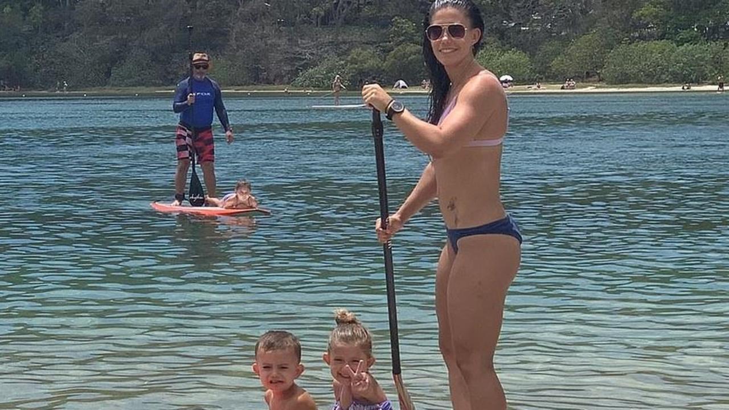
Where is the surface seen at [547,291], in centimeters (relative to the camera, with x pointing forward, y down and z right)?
(1152, 79, 166)

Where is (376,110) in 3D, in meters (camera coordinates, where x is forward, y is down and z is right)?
(5.85, -0.44, 0.05)

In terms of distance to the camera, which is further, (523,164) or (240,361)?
(523,164)

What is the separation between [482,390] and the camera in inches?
235

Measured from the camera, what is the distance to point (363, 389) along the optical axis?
601cm

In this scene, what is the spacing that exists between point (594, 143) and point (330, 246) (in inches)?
882

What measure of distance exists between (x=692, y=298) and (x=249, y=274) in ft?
14.3

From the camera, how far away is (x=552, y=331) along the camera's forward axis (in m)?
9.82

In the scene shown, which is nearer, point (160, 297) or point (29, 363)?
point (29, 363)

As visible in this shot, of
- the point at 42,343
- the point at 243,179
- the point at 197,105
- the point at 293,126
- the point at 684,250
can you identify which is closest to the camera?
the point at 42,343

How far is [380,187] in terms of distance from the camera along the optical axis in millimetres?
6164

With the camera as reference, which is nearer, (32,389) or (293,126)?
(32,389)

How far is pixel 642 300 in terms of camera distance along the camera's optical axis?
11070 millimetres

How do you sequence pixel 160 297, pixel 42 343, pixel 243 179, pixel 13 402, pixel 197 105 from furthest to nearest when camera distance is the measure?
1. pixel 243 179
2. pixel 197 105
3. pixel 160 297
4. pixel 42 343
5. pixel 13 402

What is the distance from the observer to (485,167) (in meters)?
5.90

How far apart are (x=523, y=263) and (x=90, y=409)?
6.29 metres

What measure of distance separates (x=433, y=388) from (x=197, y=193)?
10.4 m

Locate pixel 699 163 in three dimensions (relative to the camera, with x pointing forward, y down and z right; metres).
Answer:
(27.11, -0.89, 7.19)

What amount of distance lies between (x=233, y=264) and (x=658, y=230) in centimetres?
560

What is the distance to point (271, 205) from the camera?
777 inches

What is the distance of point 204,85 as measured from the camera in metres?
17.1

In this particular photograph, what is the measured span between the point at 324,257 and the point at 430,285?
6.98 feet

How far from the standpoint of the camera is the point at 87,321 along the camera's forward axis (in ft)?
34.4
